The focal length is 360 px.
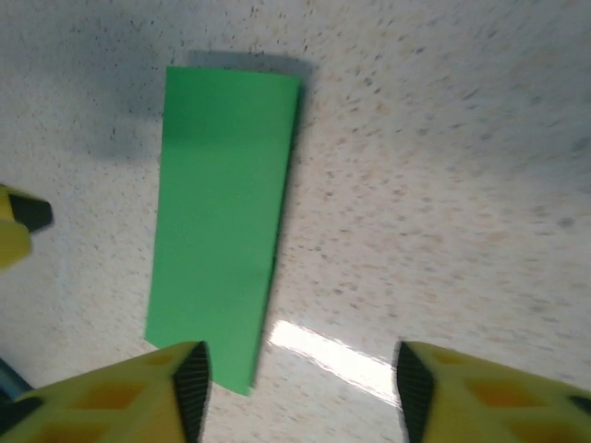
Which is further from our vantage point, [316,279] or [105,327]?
[105,327]

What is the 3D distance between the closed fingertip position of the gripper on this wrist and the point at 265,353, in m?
0.149

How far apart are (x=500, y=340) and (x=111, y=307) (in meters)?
0.302

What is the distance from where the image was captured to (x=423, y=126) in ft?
0.572

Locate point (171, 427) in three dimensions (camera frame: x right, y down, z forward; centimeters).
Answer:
(-2.4, 3.8, 6.8)

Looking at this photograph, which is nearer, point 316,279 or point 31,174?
point 316,279

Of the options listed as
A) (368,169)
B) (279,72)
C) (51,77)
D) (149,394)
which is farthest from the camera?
(51,77)

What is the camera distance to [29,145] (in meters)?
0.382

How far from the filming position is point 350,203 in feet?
0.644

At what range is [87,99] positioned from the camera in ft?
1.052

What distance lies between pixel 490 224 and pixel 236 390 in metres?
0.187

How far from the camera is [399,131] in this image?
0.593 feet

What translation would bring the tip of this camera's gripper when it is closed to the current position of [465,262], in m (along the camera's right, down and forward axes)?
(0.078, -0.017, 0.075)

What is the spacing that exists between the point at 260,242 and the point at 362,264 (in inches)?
2.49

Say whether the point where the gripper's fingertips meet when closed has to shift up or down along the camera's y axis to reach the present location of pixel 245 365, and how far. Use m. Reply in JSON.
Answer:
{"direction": "down", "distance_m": 0.057}

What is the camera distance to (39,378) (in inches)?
15.77

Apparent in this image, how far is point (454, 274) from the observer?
17.1cm

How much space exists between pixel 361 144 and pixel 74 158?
285 mm

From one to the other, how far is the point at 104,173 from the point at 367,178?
0.239 m

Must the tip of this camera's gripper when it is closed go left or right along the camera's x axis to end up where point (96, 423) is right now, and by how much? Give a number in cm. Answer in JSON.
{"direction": "left", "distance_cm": 3.4}

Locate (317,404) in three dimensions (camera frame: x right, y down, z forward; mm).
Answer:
(12, 107, 214)

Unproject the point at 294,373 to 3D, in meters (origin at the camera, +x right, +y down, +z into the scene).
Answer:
(-0.002, 0.091, 0.222)

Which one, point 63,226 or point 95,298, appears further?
point 63,226

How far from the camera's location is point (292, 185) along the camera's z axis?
0.705 feet

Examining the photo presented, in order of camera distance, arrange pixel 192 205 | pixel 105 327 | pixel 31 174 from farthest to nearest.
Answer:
1. pixel 31 174
2. pixel 105 327
3. pixel 192 205

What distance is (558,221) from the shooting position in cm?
14.9

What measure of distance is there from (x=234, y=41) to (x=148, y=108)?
3.63 inches
